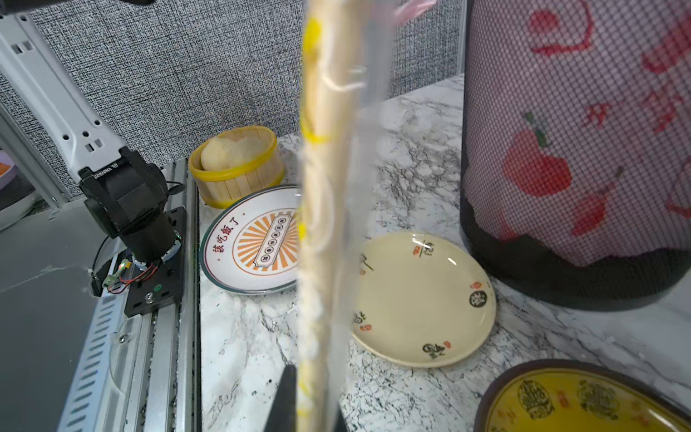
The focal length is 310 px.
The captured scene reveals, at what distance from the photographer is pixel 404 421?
0.253 m

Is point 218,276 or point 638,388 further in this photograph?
point 218,276

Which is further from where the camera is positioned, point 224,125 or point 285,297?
point 224,125

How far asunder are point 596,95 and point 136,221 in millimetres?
456

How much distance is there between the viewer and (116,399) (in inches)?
11.09

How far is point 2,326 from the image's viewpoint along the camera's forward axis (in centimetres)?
36.2

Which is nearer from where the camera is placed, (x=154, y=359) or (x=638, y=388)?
(x=638, y=388)

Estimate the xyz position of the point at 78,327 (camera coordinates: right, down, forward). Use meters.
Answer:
(-0.342, 0.133, 0.349)

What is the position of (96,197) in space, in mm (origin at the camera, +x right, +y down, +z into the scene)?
(-286, -20, 315)

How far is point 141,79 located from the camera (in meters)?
0.573

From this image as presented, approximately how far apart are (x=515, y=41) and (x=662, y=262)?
20.1cm

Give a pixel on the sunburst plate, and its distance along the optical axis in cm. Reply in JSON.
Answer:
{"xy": [229, 274], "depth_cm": 38.1}

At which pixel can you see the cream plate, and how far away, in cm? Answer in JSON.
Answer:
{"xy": [418, 297], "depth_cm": 33.5}

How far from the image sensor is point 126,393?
28.5cm

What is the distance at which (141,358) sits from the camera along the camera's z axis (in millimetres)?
313

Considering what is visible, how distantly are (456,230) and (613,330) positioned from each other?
16.0cm

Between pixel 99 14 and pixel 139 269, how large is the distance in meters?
0.454

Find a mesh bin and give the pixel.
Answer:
(588,88)

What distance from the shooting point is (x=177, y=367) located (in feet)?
1.022

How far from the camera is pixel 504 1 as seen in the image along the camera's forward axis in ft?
0.703
